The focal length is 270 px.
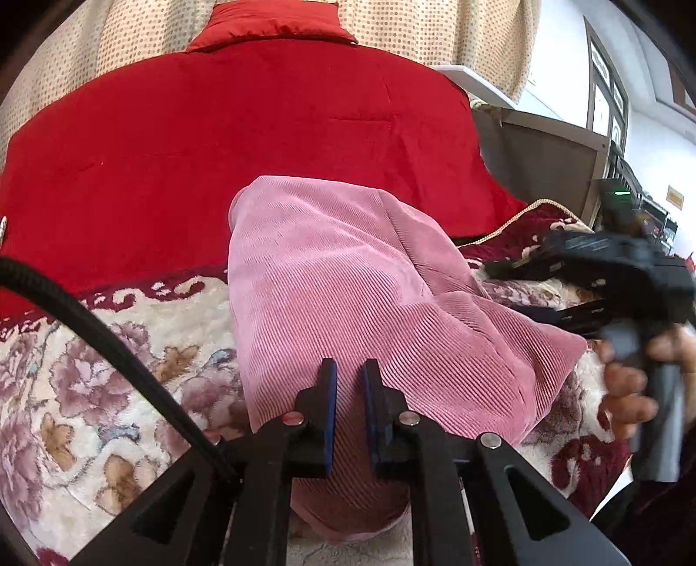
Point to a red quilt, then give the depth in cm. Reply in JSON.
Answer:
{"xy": [244, 144], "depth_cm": 38.0}

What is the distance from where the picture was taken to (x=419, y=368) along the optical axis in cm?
11.9

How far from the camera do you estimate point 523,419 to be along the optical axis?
0.336ft

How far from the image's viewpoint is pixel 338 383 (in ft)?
0.367

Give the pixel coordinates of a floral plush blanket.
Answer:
[100,370]

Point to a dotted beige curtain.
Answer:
(435, 31)

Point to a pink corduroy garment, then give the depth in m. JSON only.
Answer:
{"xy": [348, 278], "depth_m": 0.153}

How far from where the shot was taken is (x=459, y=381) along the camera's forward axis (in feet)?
0.372

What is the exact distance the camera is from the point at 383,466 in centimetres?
6.5

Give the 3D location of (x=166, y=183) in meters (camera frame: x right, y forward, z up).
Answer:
(-0.299, 0.337, 0.193)

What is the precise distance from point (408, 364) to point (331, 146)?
0.438 metres

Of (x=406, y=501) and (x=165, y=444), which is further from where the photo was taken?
(x=165, y=444)

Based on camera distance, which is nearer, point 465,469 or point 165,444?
point 465,469

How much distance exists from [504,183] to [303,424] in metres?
0.885

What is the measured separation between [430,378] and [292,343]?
6.7cm

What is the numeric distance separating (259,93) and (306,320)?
1.629ft

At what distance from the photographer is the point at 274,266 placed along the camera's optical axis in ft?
0.537

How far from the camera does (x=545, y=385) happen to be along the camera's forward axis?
11.6 cm

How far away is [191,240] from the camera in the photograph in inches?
13.87

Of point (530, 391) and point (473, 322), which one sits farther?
point (473, 322)

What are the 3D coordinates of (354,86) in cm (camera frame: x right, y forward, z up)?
(1.5, 43.4, 45.1)
